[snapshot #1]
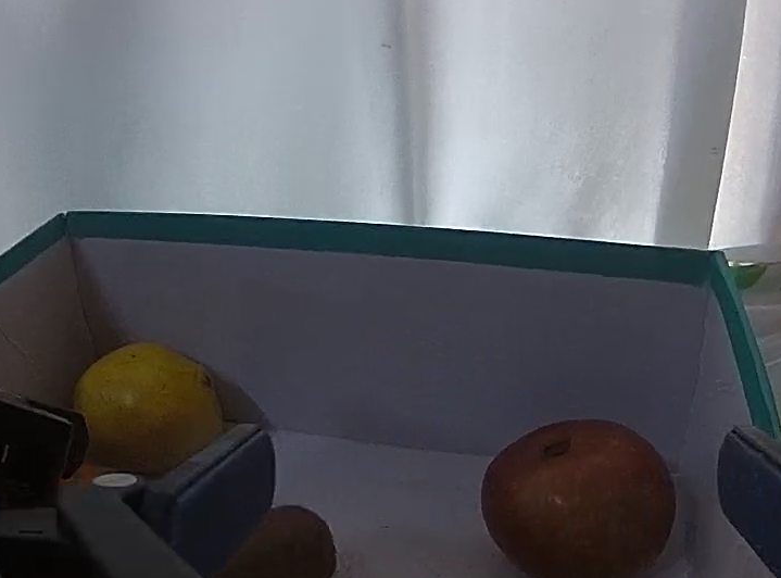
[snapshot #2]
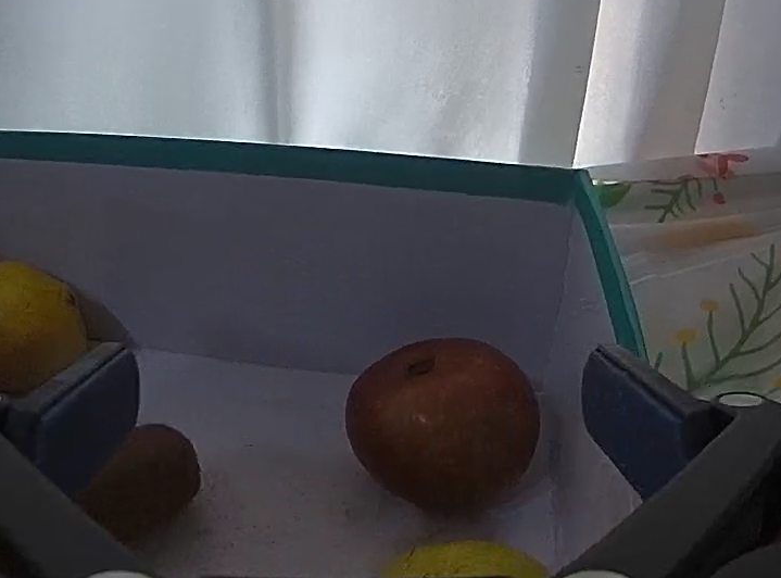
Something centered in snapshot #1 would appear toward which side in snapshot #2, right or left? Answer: left
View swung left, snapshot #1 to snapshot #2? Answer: no
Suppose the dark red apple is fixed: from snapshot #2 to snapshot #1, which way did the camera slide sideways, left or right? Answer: left
